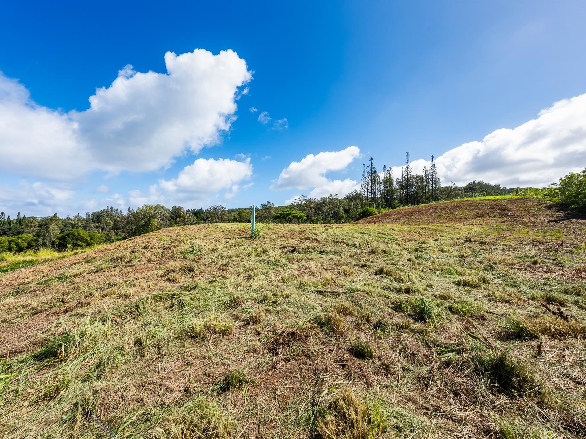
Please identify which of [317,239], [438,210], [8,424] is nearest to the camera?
[8,424]

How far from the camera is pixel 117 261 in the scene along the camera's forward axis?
24.0ft

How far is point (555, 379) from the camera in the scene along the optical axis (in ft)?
6.36

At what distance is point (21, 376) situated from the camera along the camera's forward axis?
92.1 inches

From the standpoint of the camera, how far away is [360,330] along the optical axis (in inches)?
118

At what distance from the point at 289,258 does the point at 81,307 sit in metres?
4.74

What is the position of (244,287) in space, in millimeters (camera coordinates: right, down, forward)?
(-1053, 1538, 4744)

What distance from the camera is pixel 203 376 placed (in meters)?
2.32

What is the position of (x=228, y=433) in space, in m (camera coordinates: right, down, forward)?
(-0.50, 1.68, 1.67)

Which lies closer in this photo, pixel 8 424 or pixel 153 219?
pixel 8 424

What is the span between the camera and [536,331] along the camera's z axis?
2.60 metres

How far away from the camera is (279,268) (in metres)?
5.97

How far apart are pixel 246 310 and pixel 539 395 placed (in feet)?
11.5

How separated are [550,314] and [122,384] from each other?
18.6ft

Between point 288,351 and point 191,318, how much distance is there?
1.76m

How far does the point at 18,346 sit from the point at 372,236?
10.4m

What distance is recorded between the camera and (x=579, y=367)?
6.78ft

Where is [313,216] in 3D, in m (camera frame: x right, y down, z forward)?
(6.31, -0.61, 63.08)

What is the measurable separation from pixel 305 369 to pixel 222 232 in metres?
10.0

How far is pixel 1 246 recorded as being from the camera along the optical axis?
135ft

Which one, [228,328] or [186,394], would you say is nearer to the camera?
[186,394]

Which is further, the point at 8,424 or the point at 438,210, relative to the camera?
the point at 438,210

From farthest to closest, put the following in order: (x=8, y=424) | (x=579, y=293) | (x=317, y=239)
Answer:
(x=317, y=239)
(x=579, y=293)
(x=8, y=424)
